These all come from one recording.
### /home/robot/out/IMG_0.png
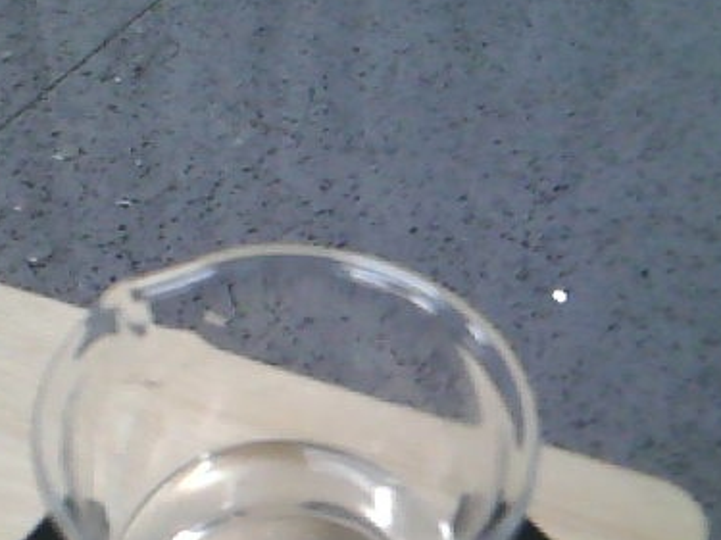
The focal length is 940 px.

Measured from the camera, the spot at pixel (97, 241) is 0.25 meters away.
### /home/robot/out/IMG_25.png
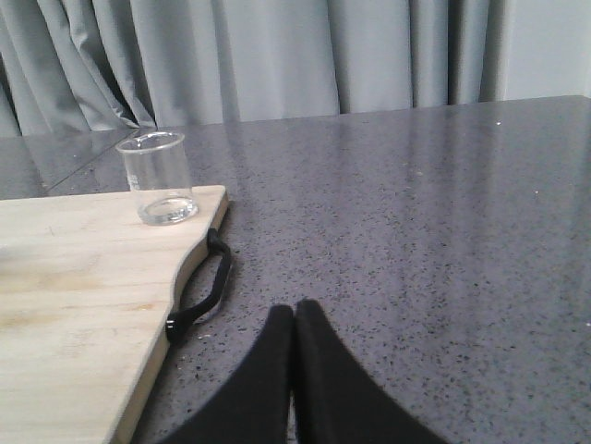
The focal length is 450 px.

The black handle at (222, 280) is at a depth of 0.28 meters.
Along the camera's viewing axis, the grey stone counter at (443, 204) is 0.38 meters out.
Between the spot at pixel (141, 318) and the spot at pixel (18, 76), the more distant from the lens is the spot at pixel (18, 76).
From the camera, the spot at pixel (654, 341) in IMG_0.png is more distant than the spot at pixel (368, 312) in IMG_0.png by 0.11 meters.
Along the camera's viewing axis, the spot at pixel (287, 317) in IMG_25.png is 0.10 meters out.
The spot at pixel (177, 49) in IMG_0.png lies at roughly 0.33 meters from the camera.
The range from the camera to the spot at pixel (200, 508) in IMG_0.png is 0.12 meters.
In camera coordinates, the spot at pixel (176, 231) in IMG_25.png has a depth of 0.33 meters.
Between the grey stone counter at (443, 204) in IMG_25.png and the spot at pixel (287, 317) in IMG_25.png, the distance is 0.30 meters.
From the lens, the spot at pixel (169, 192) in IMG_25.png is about 0.34 meters away.
